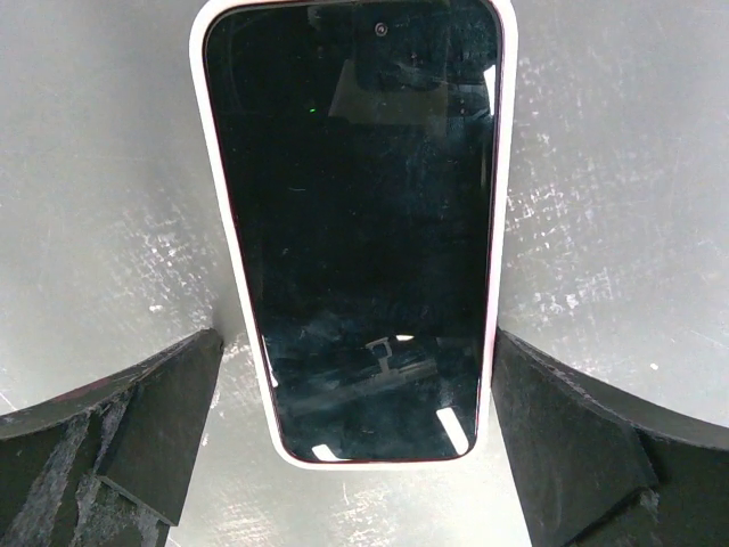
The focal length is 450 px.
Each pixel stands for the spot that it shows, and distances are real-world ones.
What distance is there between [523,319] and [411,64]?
0.289 feet

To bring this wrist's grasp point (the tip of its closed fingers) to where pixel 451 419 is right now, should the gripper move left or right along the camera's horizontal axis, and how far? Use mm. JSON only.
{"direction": "right", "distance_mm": 33}

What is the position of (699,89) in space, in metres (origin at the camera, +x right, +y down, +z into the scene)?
(0.087, -0.049, 0.115)

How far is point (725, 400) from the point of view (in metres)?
0.162

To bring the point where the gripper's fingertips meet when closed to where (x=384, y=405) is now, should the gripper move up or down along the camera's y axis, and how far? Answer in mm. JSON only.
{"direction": "down", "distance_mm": 23}

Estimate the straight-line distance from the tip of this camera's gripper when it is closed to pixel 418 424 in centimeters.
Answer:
3.8

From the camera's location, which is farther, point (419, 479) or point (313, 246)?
point (419, 479)

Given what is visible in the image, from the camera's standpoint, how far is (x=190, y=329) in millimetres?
151

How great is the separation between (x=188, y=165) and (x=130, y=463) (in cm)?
7.8

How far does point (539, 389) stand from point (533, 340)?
0.155 ft

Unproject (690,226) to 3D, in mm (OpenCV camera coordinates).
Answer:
(97, -15, 132)

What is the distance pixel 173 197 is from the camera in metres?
0.130

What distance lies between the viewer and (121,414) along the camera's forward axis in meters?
0.087

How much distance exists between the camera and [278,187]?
116 mm

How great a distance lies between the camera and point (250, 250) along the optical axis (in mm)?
125

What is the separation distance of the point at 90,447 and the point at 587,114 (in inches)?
5.36

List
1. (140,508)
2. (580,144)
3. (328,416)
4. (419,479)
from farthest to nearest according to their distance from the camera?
(419,479) > (328,416) > (580,144) > (140,508)

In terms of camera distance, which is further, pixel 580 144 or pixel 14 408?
pixel 14 408

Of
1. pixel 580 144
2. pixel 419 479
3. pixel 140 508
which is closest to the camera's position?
pixel 140 508

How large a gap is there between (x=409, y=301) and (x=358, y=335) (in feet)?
0.064

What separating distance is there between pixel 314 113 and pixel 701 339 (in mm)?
147

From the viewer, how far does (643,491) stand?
0.068 m

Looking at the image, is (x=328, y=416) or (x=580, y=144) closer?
(x=580, y=144)

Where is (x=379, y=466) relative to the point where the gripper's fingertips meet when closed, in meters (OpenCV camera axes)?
(0.009, 0.049, 0.013)

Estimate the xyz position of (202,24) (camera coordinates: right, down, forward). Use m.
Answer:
(-0.037, -0.057, 0.100)

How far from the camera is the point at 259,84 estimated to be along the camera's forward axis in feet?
0.346

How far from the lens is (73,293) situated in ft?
0.477
